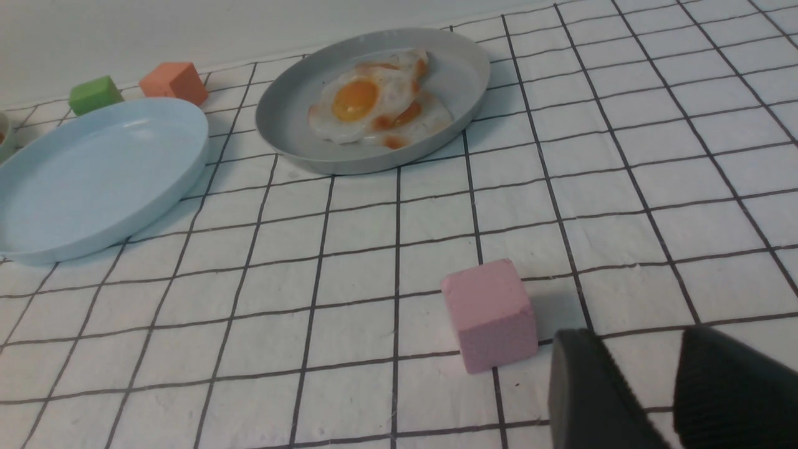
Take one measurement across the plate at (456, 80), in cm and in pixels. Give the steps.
Physical size ≈ 18.3 cm
Endpoints: (260, 134), (490, 69)
Apparent size = √((490 - 260)² + (134 - 69)²) = 239 px
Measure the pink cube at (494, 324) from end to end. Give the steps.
Physical size ≈ 4.7 cm
Endpoints: (476, 267), (506, 363)
Apparent size = √((506 - 476)² + (363 - 267)²) = 101 px
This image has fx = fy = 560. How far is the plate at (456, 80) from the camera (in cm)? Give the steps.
Distance from the camera = focal length · physical size / apparent size = 560 · 18.3 / 239 = 42.9 cm
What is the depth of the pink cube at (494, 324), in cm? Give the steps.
Distance from the camera = focal length · physical size / apparent size = 560 · 4.7 / 101 = 26.1 cm
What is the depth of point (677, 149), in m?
0.35
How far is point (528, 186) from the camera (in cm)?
35.5
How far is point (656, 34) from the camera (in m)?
0.45
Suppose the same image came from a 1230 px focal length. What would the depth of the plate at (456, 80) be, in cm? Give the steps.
Distance from the camera = focal length · physical size / apparent size = 1230 · 18.3 / 239 = 94.2 cm
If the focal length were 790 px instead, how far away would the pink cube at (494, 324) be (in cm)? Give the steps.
Distance from the camera = focal length · physical size / apparent size = 790 · 4.7 / 101 = 36.8 cm
